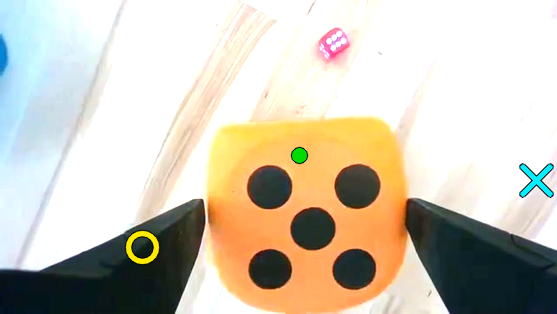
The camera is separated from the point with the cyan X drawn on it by 7 inches.
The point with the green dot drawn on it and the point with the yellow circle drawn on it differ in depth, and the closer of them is the point with the yellow circle drawn on it.
